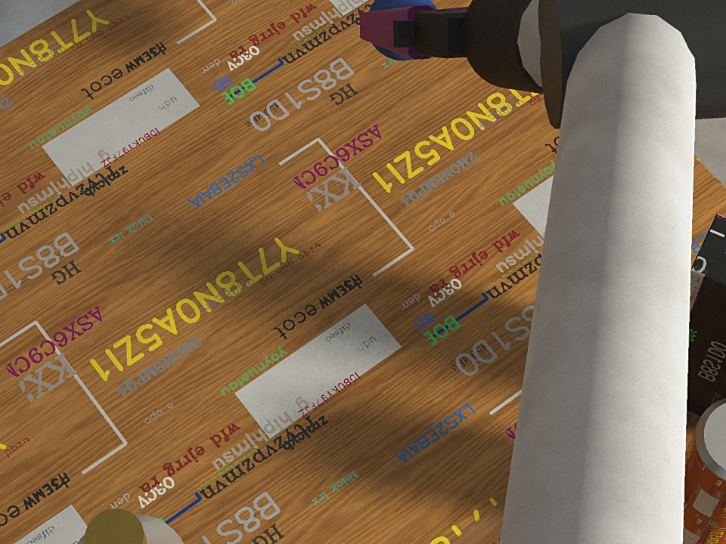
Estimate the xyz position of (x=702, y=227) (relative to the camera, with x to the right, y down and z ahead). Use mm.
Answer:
(229, -30, 1223)

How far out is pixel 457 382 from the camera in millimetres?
1174

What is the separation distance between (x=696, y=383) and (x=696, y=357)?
0.113 feet

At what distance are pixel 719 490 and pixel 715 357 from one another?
0.313 ft

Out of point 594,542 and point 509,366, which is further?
point 509,366

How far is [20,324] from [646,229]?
0.594 m

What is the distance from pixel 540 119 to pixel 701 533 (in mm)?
326

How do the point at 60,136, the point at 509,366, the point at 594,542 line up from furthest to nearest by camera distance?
the point at 60,136 > the point at 509,366 > the point at 594,542

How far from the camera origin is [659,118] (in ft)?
2.557

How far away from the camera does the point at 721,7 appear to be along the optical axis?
2.801 feet

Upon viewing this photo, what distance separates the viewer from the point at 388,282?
3.957ft

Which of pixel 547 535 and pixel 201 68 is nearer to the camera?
pixel 547 535

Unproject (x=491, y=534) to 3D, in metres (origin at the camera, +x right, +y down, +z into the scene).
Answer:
(0.080, 0.164, 1.128)

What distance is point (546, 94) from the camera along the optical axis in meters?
0.912

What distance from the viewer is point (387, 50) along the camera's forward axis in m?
1.156

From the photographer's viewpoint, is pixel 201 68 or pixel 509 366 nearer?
pixel 509 366

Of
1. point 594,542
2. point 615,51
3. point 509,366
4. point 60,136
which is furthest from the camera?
point 60,136

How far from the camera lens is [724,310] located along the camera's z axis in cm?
103.0

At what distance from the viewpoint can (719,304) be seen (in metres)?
1.026

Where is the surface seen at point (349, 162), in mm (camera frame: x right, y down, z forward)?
(-9, -75, 1247)

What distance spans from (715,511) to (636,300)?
417mm

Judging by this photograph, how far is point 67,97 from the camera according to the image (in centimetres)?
127.1

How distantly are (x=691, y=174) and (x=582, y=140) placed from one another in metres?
0.050
